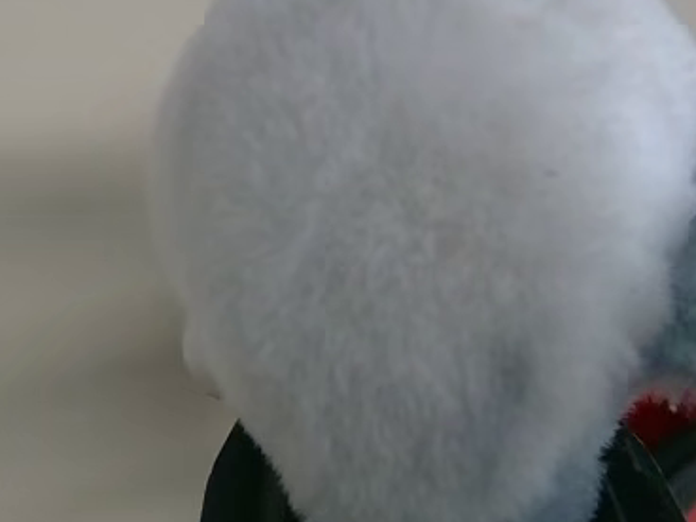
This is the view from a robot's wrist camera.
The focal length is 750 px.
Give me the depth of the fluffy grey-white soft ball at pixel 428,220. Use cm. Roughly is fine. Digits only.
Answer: 6
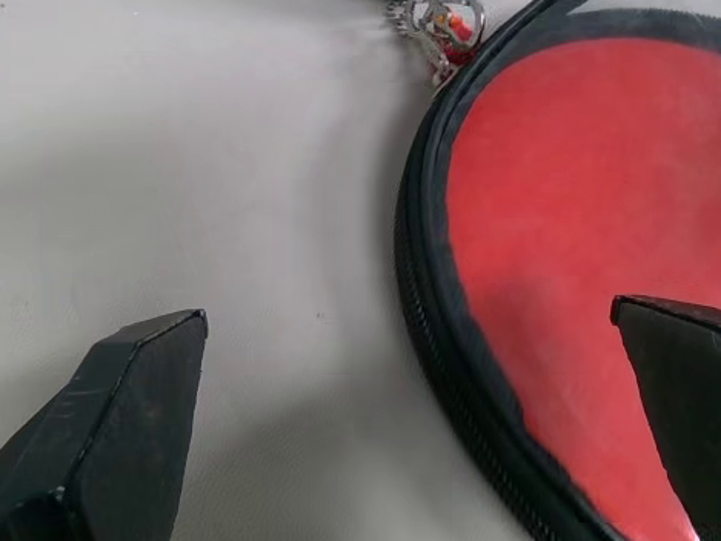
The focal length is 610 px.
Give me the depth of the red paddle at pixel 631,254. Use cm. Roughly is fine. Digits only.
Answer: 14
